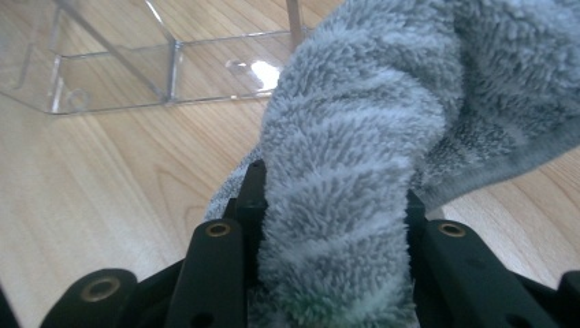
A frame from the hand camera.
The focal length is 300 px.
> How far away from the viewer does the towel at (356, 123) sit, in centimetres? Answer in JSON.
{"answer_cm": 6.9}
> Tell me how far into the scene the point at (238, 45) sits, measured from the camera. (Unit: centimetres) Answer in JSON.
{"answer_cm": 18.2}
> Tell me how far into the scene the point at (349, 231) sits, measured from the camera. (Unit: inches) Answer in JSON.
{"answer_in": 2.6}
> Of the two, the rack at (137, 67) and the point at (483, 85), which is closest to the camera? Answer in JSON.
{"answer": "point at (483, 85)"}
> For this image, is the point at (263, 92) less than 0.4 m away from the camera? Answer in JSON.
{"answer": true}
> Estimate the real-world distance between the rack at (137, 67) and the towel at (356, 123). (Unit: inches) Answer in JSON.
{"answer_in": 6.7}
